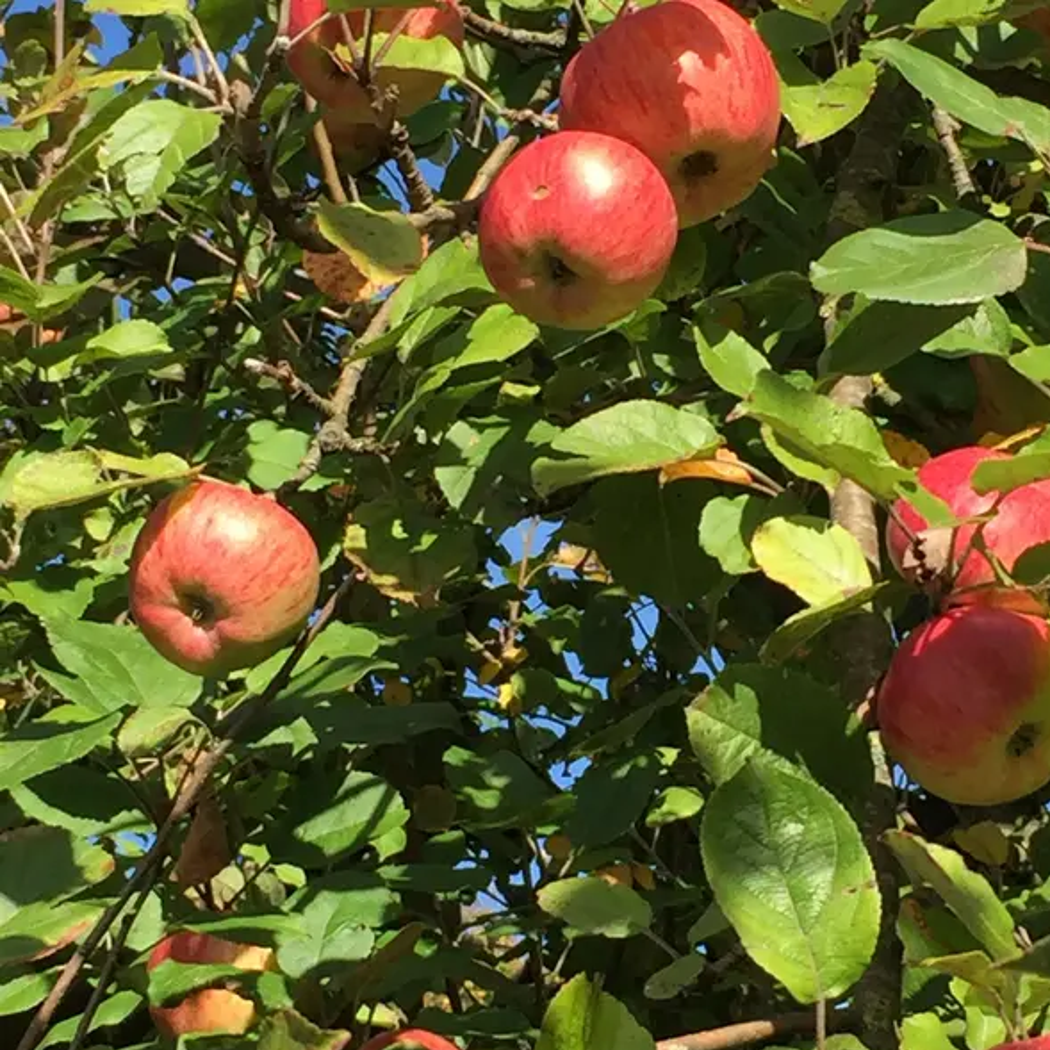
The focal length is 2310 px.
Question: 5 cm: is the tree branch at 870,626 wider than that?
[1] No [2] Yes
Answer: [1]

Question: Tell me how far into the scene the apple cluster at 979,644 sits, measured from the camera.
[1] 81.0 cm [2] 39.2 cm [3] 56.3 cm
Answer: [1]

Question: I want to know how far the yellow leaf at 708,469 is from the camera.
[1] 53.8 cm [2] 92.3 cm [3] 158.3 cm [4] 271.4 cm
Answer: [2]

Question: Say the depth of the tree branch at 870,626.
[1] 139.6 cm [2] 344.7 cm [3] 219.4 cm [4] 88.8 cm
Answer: [4]

